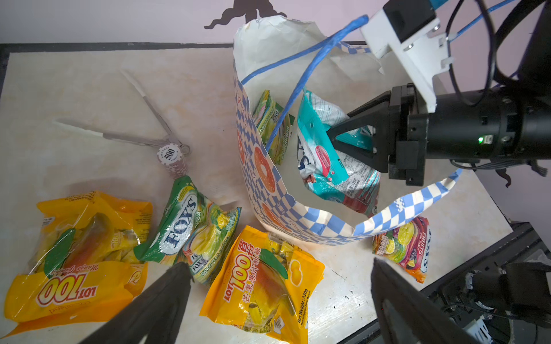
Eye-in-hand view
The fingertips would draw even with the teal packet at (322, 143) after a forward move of 13 centimetres.
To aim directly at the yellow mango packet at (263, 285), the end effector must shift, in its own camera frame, down.
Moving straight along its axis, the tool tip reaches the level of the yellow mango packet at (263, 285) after 12 centimetres.
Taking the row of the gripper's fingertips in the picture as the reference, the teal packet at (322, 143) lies above it.
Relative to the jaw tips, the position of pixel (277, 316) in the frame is lower.
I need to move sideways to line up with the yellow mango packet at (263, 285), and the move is 2 centimetres to the left.
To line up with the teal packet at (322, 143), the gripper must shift right.
